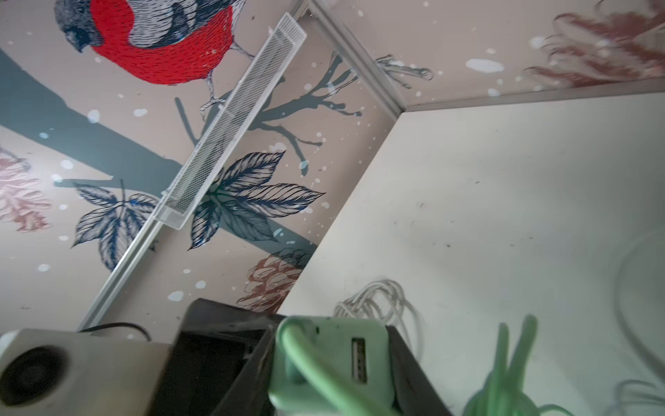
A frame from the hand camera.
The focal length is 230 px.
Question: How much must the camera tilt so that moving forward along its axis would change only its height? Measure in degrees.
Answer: 60°

